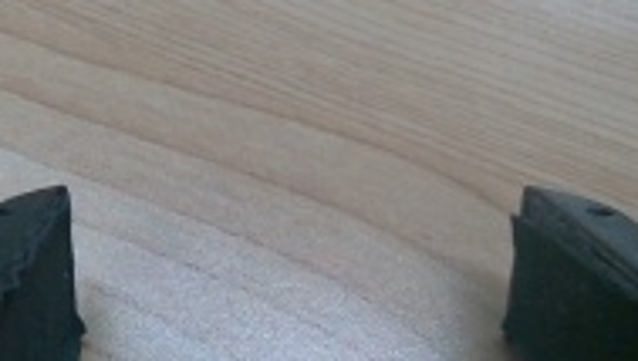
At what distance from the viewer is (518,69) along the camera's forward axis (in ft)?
0.459

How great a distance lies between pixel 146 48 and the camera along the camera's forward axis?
0.135 meters

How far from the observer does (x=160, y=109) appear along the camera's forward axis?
12.8cm

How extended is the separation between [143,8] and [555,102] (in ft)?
0.257

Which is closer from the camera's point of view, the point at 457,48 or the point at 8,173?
the point at 8,173

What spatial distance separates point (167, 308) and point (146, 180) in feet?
0.076

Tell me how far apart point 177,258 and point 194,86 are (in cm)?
3.4

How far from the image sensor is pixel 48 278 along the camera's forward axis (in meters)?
0.078

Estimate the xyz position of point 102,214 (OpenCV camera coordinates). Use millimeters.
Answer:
(-35, 5, 117)

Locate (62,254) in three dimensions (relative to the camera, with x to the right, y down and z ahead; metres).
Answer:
(-0.030, 0.009, 0.084)

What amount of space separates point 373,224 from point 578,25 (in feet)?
0.199

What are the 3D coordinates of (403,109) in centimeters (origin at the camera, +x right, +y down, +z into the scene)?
(1.4, -1.2, 13.3)

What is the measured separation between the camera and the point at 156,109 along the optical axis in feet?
0.420

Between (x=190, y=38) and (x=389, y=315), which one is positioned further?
(x=190, y=38)

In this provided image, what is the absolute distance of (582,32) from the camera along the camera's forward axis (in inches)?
5.74

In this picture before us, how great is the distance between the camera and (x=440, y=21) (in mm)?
144

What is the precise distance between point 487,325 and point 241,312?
37 mm

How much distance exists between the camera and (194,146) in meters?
0.125

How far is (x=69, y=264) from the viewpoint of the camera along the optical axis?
86 millimetres
